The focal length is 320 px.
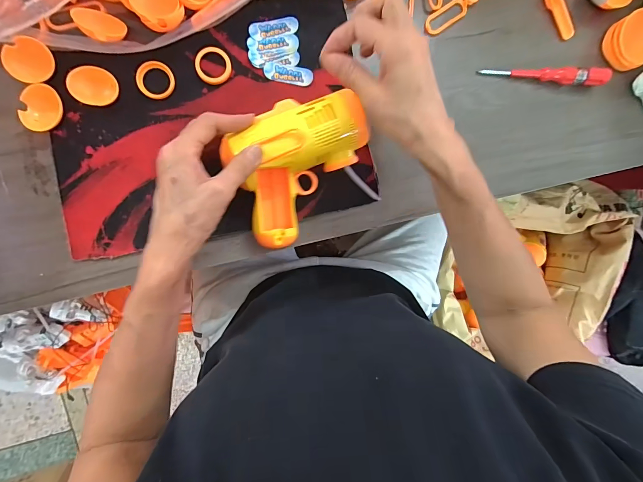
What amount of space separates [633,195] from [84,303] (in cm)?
167.3

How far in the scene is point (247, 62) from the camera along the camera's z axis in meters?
0.336

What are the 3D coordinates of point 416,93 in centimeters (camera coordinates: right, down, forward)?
(7.1, -11.1, 24.0)

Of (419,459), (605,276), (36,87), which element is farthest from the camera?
(605,276)

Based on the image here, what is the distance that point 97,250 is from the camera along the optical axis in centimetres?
32.6

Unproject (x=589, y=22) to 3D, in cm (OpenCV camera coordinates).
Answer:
(31.9, -25.9, 38.0)

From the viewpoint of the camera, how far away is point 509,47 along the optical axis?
371 millimetres

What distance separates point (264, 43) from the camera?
1.101 feet

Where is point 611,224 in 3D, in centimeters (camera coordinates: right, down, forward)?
(56.4, -3.2, 62.3)

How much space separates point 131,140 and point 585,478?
0.431 meters

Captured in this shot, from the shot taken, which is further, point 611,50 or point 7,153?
point 611,50

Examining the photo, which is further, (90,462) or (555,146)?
(555,146)

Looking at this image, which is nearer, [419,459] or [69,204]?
[419,459]

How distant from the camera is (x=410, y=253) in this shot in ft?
1.686

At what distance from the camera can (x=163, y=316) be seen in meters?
0.271

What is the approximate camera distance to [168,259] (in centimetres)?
24.9

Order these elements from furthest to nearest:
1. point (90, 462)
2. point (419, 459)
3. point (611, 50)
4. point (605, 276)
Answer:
point (605, 276) → point (611, 50) → point (90, 462) → point (419, 459)

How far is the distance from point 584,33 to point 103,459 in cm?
65.7

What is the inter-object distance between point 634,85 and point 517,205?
0.227 metres

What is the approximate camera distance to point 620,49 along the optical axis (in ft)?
1.216

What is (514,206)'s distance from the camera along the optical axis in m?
0.578

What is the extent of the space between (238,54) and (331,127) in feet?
0.451

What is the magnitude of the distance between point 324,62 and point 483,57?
0.707ft
